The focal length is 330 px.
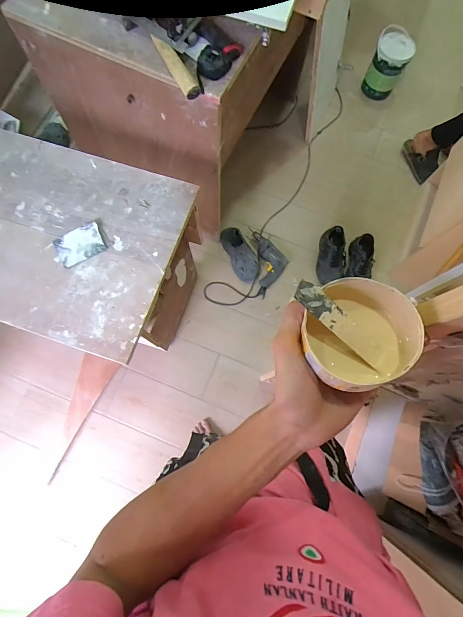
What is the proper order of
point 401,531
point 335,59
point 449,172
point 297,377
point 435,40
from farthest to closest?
1. point 435,40
2. point 335,59
3. point 449,172
4. point 401,531
5. point 297,377

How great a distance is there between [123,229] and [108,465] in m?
0.884

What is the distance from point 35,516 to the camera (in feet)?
4.427

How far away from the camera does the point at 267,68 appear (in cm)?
101.7

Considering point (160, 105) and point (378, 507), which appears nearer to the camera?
point (160, 105)

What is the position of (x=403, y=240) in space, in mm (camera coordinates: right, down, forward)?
(775, -308, 1468)

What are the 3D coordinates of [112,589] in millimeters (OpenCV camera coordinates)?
(-105, 247, 287)

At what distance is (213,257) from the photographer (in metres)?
1.457

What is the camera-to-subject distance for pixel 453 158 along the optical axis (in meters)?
1.251

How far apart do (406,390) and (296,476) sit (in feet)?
2.710

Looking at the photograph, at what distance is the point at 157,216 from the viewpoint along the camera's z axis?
2.647ft

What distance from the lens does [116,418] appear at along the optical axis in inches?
48.54

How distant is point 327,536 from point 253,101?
1134 mm

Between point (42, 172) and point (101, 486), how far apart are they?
1.116m

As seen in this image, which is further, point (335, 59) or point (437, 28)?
point (437, 28)

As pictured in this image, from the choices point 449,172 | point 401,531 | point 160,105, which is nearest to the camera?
point 160,105

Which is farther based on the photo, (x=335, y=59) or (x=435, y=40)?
(x=435, y=40)

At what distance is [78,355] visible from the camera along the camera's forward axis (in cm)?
136.0

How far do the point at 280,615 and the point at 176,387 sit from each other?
106.0 centimetres

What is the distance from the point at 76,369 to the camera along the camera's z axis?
1350 mm

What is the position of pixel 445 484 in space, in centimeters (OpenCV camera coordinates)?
(59.7, 49.0, 91.0)

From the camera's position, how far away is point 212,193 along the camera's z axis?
126.1 cm

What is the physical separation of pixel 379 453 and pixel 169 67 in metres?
1.368
